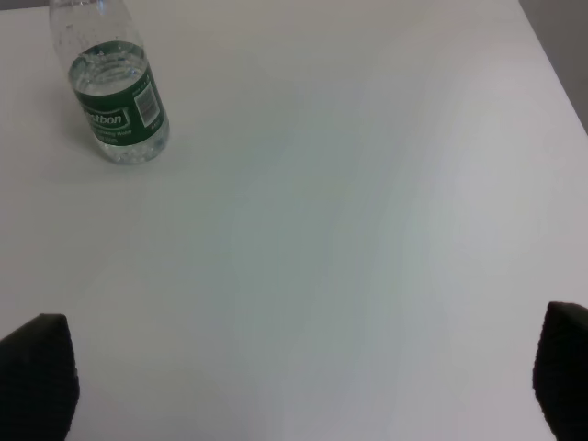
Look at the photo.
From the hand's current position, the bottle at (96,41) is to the left.
